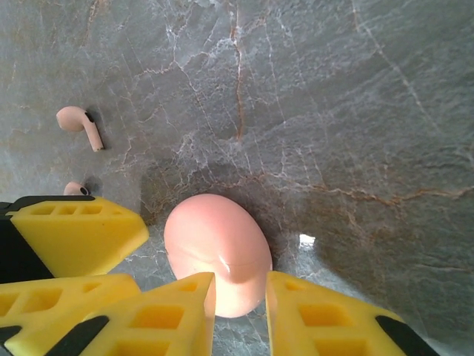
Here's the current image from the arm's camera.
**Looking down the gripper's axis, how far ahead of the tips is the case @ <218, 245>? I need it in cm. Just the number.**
0.9

